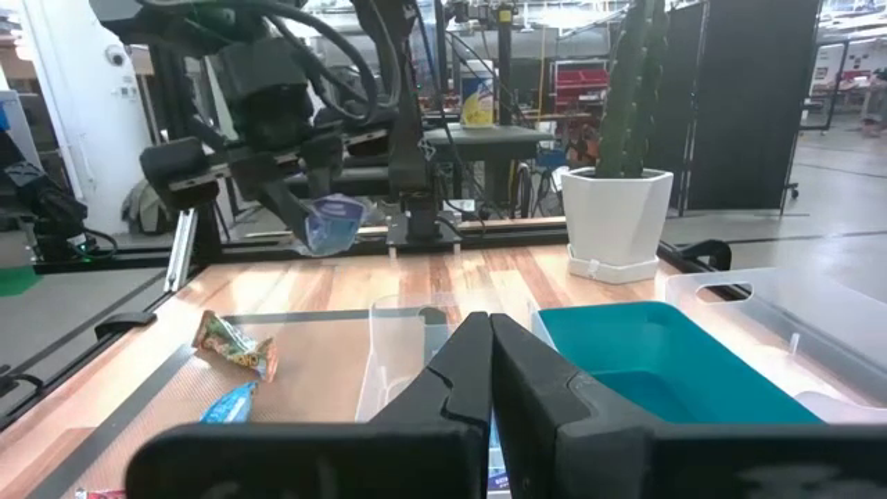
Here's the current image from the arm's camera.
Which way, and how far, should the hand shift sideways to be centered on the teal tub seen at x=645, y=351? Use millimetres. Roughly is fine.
right: 172
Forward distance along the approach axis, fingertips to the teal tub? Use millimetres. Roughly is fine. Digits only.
254
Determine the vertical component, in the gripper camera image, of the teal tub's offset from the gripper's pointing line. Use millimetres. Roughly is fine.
down: 172
